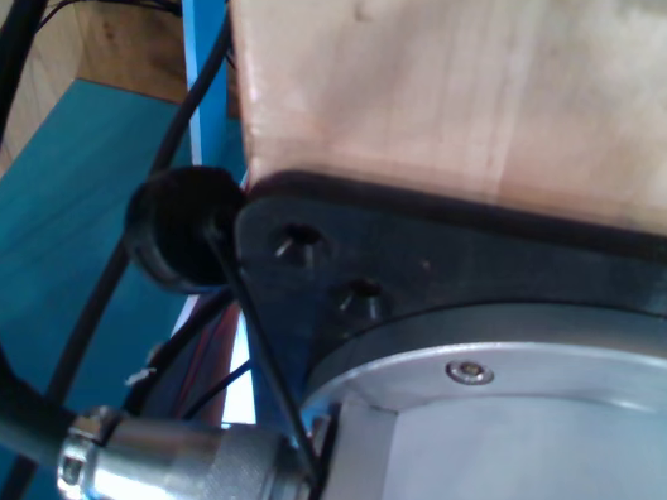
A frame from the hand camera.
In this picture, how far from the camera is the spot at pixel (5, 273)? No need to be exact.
Roughly 107 cm.
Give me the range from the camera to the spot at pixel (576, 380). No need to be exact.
Roughly 13 cm.
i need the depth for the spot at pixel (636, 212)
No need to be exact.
Roughly 12 cm.
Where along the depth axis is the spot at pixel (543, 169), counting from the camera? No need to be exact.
Roughly 12 cm.
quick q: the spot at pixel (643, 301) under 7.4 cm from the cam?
No.
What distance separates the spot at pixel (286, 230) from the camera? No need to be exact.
Roughly 14 cm.
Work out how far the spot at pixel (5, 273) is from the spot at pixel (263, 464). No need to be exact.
Roughly 102 cm.
